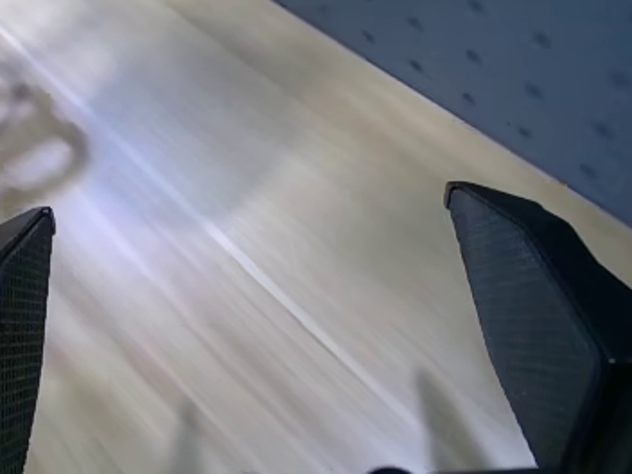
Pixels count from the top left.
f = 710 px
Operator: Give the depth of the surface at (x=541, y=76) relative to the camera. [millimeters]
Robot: The camera is 215 mm from the surface at (x=541, y=76).
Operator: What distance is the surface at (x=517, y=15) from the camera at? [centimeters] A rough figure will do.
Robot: 20 cm, roughly.
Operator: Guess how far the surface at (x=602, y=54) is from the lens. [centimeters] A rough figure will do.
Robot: It's roughly 19 cm from the lens.
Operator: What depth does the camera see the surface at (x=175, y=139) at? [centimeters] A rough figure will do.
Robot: Somewhere near 28 cm.
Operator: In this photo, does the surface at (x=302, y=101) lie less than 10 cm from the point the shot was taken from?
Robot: no
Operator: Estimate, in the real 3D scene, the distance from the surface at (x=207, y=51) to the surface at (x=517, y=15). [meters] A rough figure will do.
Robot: Around 0.14 m.
